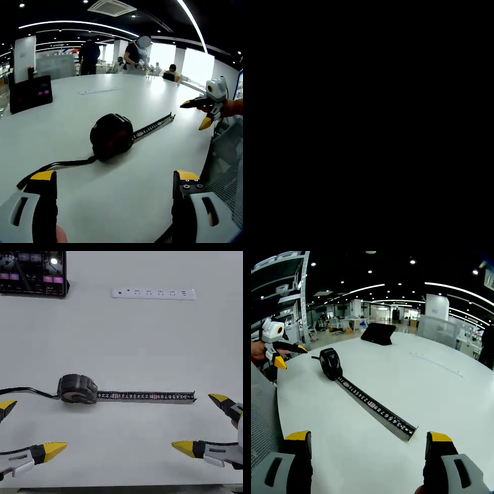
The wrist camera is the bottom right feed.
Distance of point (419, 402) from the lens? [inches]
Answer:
9.0 in
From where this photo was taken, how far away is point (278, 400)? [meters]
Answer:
0.214 m
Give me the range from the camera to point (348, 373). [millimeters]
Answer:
332 mm
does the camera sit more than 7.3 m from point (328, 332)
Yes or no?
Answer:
no
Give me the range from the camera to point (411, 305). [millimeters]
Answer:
4950 mm
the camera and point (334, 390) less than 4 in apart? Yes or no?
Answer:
no
